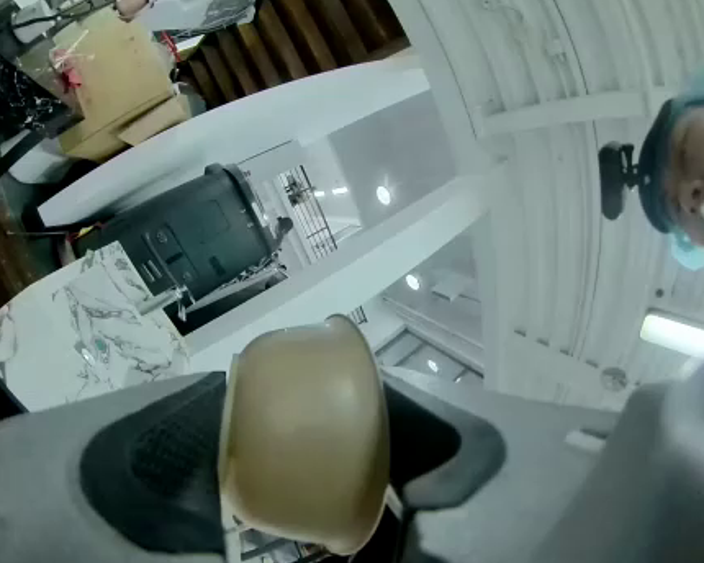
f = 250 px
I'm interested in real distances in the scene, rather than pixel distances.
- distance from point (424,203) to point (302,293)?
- Around 91.9 centimetres.
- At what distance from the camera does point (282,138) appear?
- Around 191.0 centimetres.
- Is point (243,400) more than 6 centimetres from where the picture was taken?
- Yep.
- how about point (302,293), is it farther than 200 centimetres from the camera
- Nope.
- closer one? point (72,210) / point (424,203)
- Point (72,210).
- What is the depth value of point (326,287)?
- Around 103.8 centimetres.
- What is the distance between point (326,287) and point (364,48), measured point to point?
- Around 192.8 centimetres.
